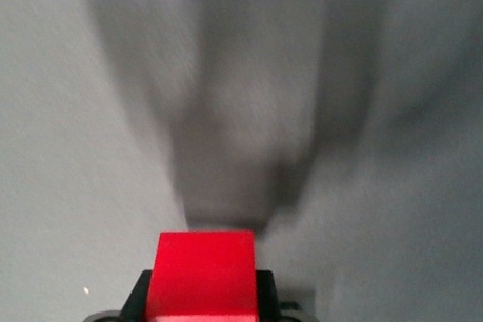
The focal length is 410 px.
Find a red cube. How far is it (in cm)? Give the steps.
Position in the image: (202, 297)
Endpoints: (147, 300), (256, 300)
Size in pixels = 256 - 147 = 109 px
True size: about 3.5 cm
Depth = focal length * true size / size in pixels = 410 * 3.5 / 109 = 13.2 cm
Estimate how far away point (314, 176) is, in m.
0.150
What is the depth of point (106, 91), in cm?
13.7
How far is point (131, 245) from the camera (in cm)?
18.5
